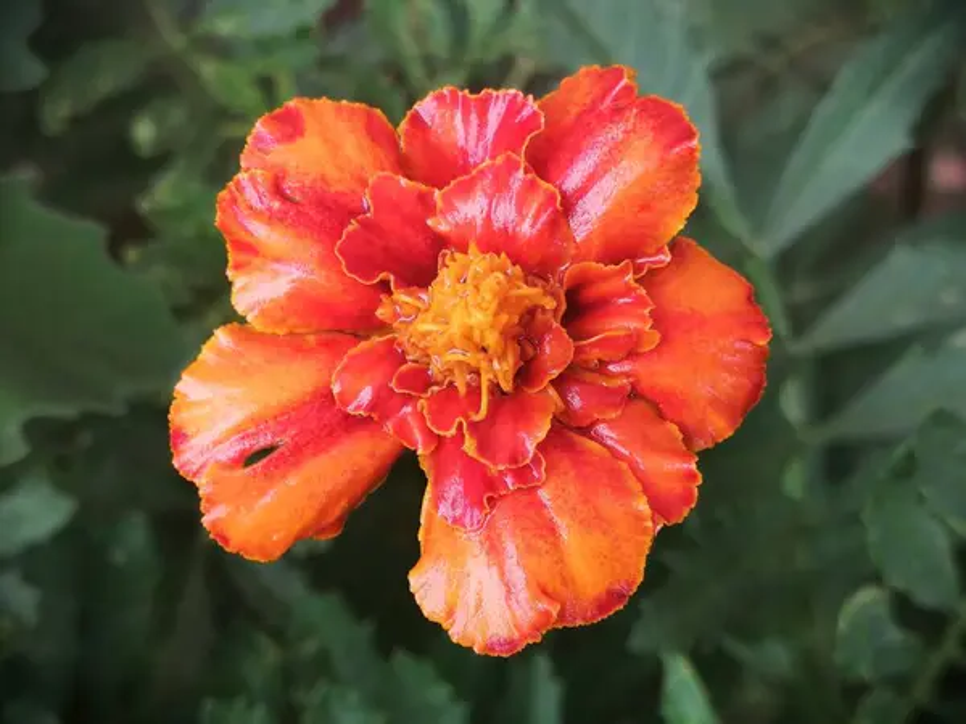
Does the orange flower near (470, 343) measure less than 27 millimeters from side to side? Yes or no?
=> No.
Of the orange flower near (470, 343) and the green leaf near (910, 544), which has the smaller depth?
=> orange flower
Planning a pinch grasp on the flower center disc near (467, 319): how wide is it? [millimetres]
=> 13
